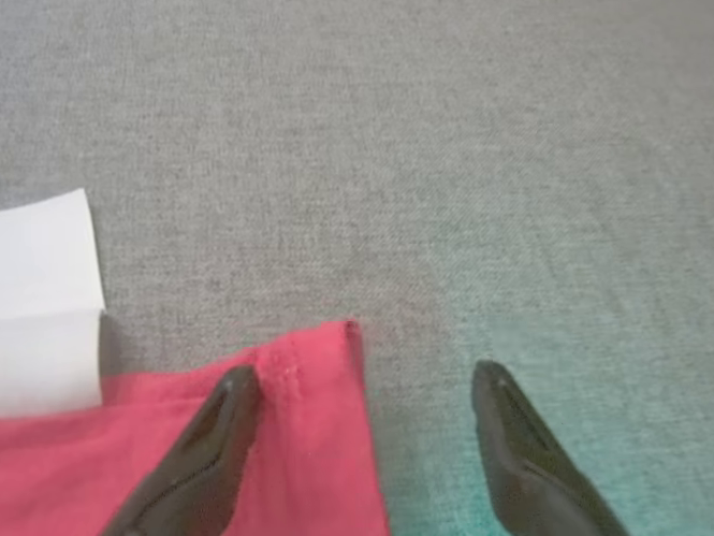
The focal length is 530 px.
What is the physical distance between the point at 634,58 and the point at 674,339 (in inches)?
4.27

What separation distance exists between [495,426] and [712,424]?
66 mm

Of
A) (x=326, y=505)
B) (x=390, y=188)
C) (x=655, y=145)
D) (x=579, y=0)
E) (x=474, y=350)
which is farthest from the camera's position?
(x=579, y=0)

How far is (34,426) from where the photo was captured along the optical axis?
0.318 ft

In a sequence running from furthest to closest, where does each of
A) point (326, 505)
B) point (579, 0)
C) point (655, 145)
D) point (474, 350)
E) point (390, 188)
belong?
point (579, 0)
point (655, 145)
point (390, 188)
point (474, 350)
point (326, 505)

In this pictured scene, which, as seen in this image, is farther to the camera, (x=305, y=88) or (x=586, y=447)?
(x=305, y=88)

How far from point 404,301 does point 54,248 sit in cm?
8.1

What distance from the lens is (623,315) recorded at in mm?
129

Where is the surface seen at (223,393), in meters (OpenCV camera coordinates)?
(-0.024, 0.023, 0.093)

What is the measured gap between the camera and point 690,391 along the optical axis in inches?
4.73

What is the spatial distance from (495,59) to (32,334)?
0.506 ft

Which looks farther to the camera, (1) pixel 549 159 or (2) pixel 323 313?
(1) pixel 549 159

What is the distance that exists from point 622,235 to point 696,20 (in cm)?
12.4

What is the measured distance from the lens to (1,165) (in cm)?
13.4

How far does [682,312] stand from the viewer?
0.132 metres

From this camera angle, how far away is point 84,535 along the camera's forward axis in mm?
89

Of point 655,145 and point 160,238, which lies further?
point 655,145

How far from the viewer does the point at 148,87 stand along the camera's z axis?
6.12 inches

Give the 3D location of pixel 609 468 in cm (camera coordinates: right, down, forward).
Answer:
(5.4, 4.3, 10.8)

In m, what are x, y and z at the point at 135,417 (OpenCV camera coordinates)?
(-0.043, 0.029, 0.100)

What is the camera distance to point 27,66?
0.515 ft

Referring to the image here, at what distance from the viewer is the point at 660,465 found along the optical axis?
110 millimetres

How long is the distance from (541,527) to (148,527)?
5.4 centimetres
